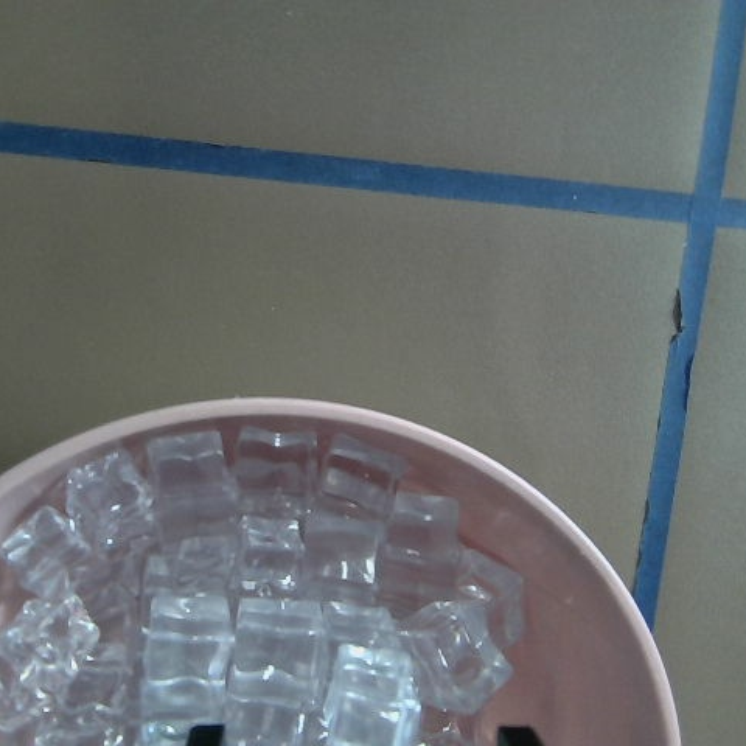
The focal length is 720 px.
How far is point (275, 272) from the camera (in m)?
0.248
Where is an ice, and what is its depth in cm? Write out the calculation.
Location: (274, 467)
Edge pixels: (233, 469), (317, 476)
Apparent span = √((317 − 233)² + (476 − 469)²) = 84 px
Physical span ≈ 2.4 cm
Distance = focal length × physical span ÷ apparent span = 720 × 2.4 ÷ 84 = 20.6 cm
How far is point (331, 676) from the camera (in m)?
0.205
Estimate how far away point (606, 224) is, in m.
0.253
